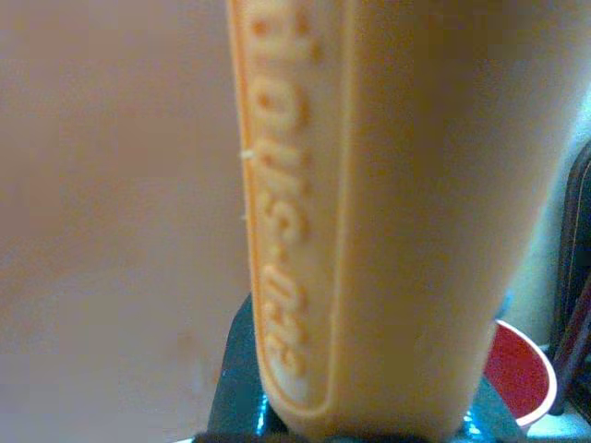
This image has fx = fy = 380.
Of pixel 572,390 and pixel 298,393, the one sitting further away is pixel 572,390.
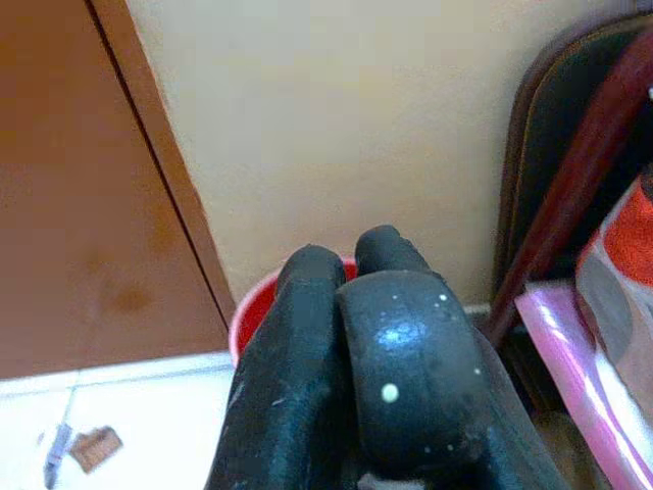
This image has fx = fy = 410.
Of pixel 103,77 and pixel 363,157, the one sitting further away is pixel 363,157.
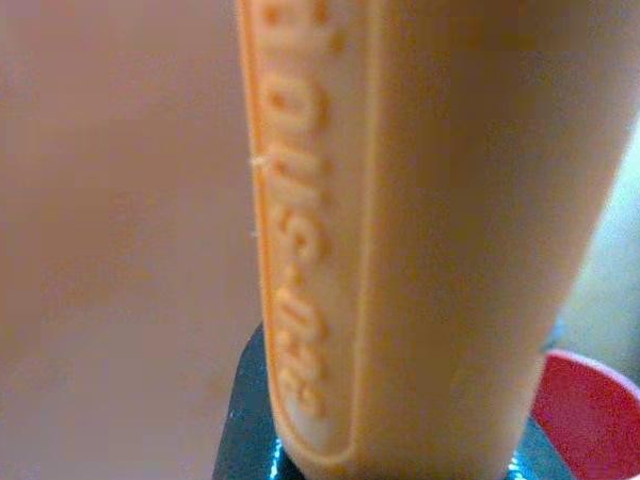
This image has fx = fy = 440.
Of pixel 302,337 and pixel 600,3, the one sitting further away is pixel 302,337.
